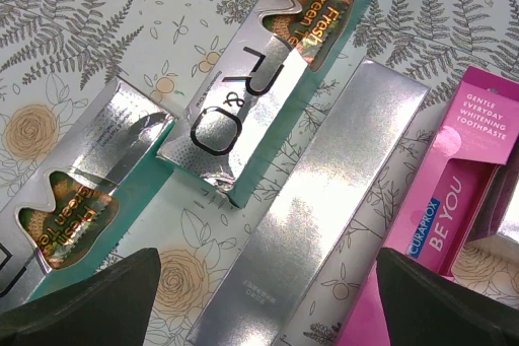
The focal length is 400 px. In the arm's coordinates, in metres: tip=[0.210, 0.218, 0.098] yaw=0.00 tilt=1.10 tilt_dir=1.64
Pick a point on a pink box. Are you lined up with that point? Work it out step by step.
Pink box: pixel (442, 232)
Going straight down, the gripper lands at: (278, 266)
Error right in the image ≈ 0.081 m
Error up in the image ≈ 0.017 m
Image right, in the arm's axes = (cos(yaw), sin(yaw)) = (cos(0.00), sin(0.00)) = (1.000, 0.000)
Image up, in the arm's axes = (-sin(yaw), cos(yaw)) = (0.000, 1.000)
Move = error right × image right + error up × image up = 0.081 × (1.000, 0.000) + 0.017 × (0.000, 1.000) = (0.081, 0.017) m
Target = tip + move = (0.210, 0.218) + (0.081, 0.017) = (0.291, 0.235) m
Length of the move = √(0.081² + 0.017²) = 0.083 m
Lined up (within 0.02 m)? 0.083 ≥ 0.02, so no
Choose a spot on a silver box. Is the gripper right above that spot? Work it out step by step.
Silver box: pixel (310, 212)
Going straight down, the gripper lands at: (278, 266)
Error right in the image ≈ 0.015 m
Error up in the image ≈ 0.025 m
Image right, in the arm's axes = (cos(yaw), sin(yaw)) = (cos(0.00), sin(0.00)) = (1.000, 0.000)
Image up, in the arm's axes = (-sin(yaw), cos(yaw)) = (0.000, 1.000)
Move = error right × image right + error up × image up = 0.015 × (1.000, 0.000) + 0.025 × (0.000, 1.000) = (0.015, 0.025) m
Target = tip + move = (0.210, 0.218) + (0.015, 0.025) = (0.225, 0.243) m
Length of the move = √(0.015² + 0.025²) = 0.029 m
Lined up (within 0.02 m)? 0.029 ≥ 0.02, so no
